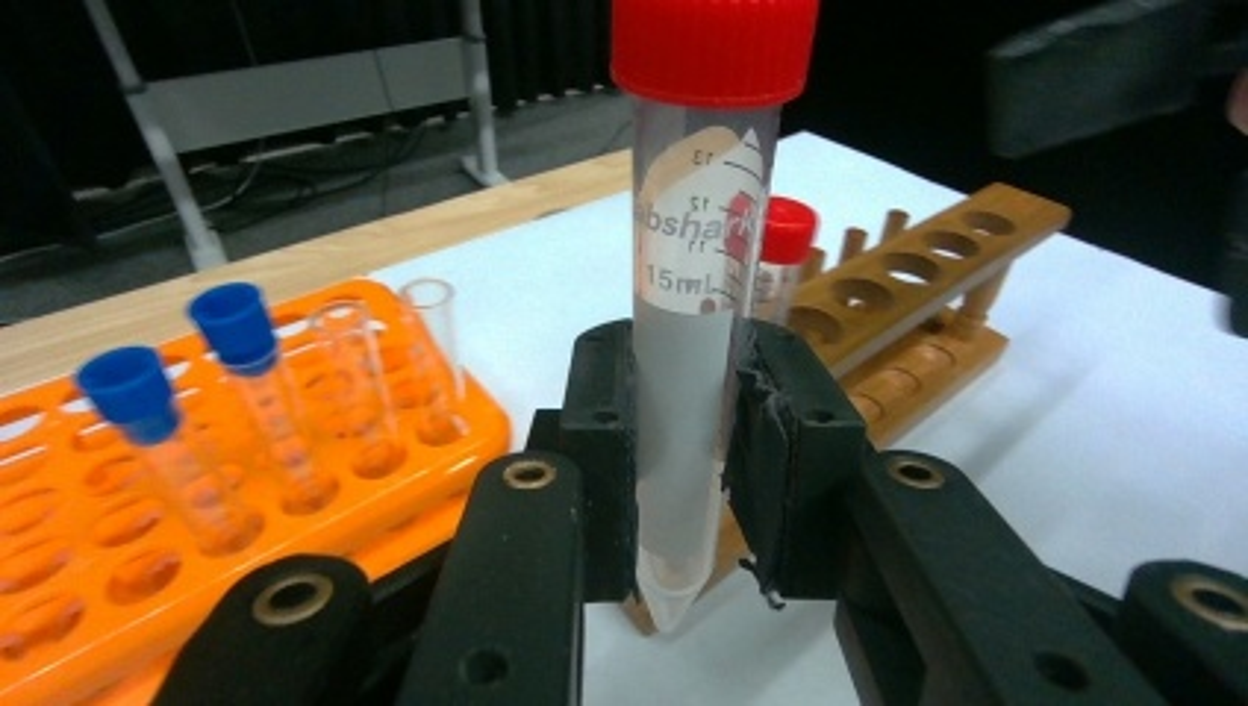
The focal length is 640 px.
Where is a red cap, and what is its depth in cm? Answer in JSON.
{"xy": [704, 51], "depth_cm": 5.4}
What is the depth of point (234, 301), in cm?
15.2
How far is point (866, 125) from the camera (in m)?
1.116
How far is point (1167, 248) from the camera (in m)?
0.746
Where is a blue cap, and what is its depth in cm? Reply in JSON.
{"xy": [122, 380], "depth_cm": 14.3}
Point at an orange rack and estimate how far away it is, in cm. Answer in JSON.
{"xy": [110, 580], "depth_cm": 17.1}
